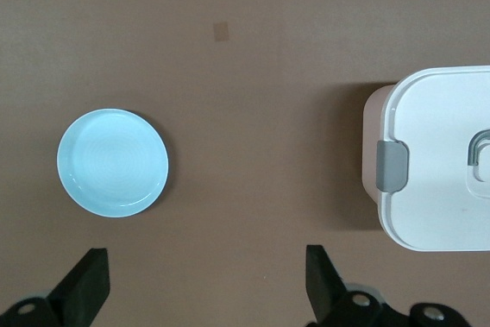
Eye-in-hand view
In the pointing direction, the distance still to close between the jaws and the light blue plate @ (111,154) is 0.40 m.
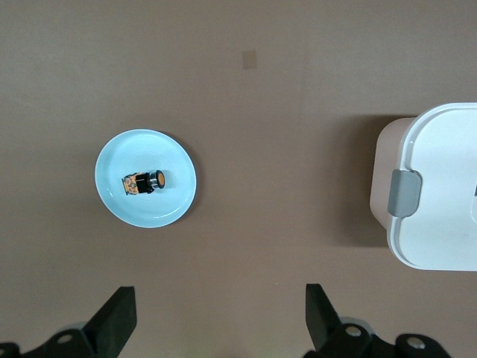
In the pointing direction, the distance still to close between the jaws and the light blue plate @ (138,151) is 0.37 m.
